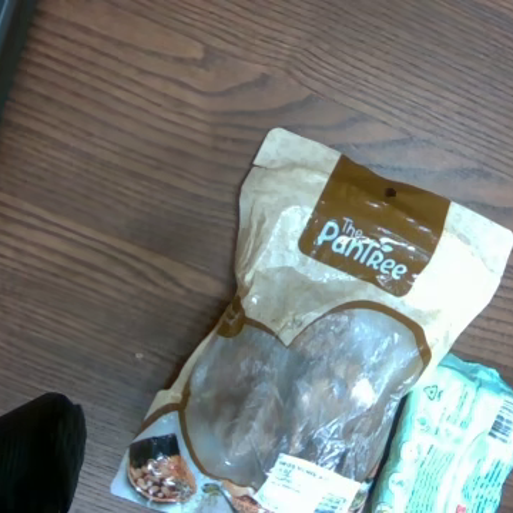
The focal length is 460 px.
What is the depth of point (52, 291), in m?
0.268
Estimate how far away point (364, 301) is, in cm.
25.2
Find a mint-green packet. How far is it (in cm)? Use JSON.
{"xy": [466, 422], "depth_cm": 26.9}
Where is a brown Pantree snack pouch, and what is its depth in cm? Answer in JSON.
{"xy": [372, 262], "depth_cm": 25.2}
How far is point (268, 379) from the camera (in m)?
0.241
